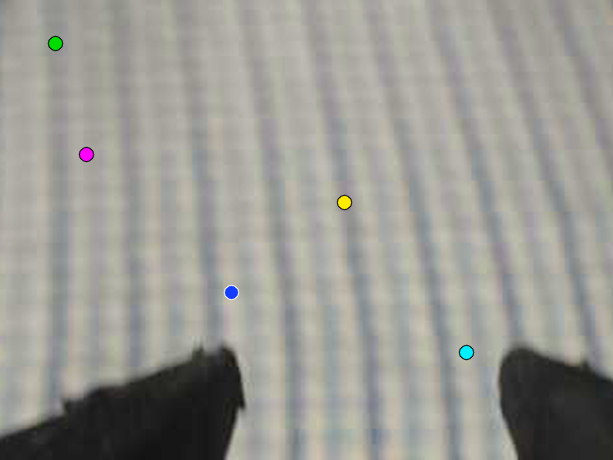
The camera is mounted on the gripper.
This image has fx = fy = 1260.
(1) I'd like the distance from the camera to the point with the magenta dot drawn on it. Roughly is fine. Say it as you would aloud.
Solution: four hundred ninety-two millimetres
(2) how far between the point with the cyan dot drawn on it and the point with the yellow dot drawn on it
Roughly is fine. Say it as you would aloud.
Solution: seventy-nine millimetres
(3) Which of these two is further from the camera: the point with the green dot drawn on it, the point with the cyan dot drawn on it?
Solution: the point with the green dot drawn on it
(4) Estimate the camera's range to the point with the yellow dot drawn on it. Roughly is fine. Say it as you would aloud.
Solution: four hundred eighty millimetres
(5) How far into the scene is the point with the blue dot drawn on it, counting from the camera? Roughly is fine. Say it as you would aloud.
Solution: four hundred fifty-three millimetres
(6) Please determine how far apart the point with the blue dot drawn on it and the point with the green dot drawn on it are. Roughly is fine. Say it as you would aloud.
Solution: one hundred forty-five millimetres
